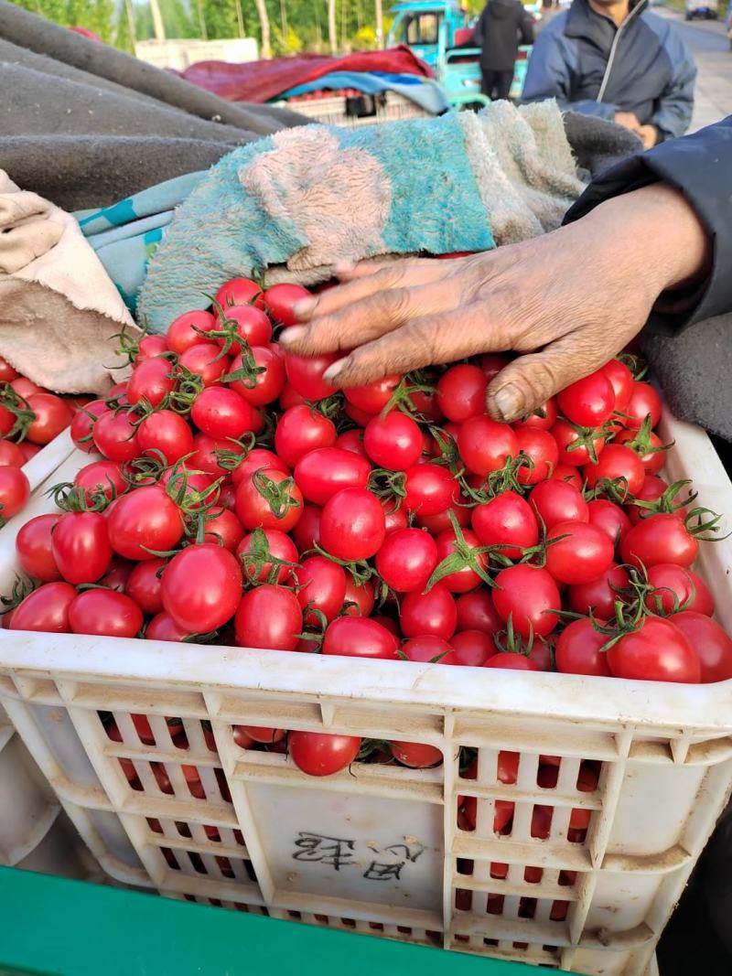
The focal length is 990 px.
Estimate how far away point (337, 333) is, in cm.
52.5
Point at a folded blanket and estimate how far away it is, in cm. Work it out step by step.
Pixel: (364, 199)
Endpoints: (157, 250), (571, 152)
Size in pixels = √((571 − 157)² + (250 − 152)²) = 425 px
Actual size ≈ 27.8 cm
Depth = focal length × actual size / size in pixels = 990 × 27.8 / 425 = 64.8 cm
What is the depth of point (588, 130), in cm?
72.9
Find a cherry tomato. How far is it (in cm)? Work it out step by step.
Pixel: (655, 654)
Endpoints: (608, 650), (698, 658)
Size in pixels = √((698 − 608)² + (658 − 650)²) = 90 px
Actual size ≈ 4.0 cm
Depth = focal length × actual size / size in pixels = 990 × 4.0 / 90 = 44.0 cm
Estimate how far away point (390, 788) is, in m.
0.46
